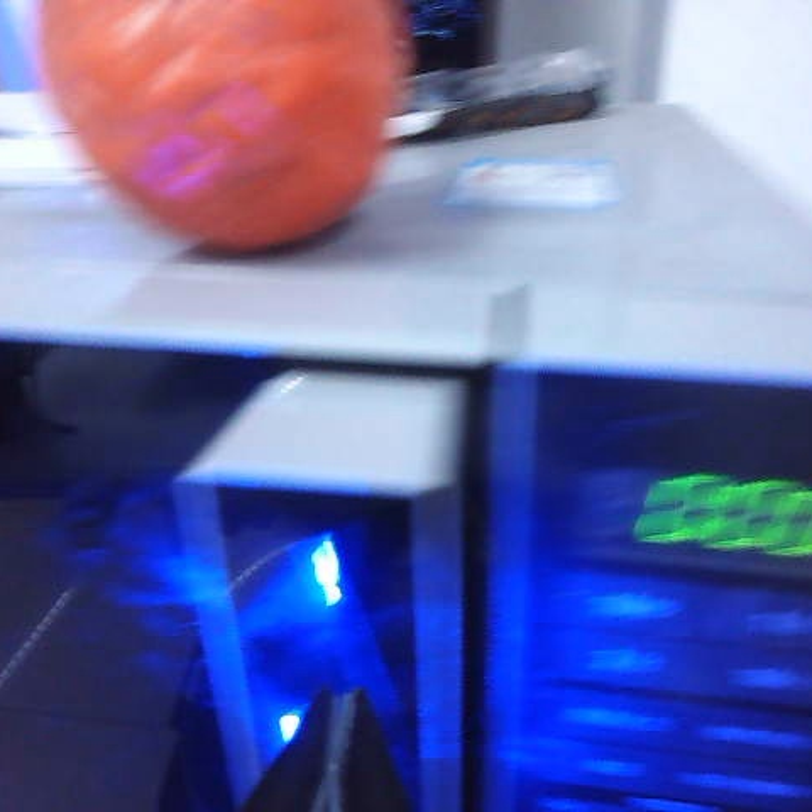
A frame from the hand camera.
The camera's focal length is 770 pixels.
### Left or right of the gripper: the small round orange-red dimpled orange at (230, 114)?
Left.

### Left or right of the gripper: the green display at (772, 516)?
Right.

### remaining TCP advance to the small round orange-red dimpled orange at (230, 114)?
8.2cm.

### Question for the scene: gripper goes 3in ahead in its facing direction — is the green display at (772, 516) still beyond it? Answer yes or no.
No.

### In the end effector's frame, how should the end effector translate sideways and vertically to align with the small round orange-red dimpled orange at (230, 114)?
Left 2.5cm; up 5.4cm.

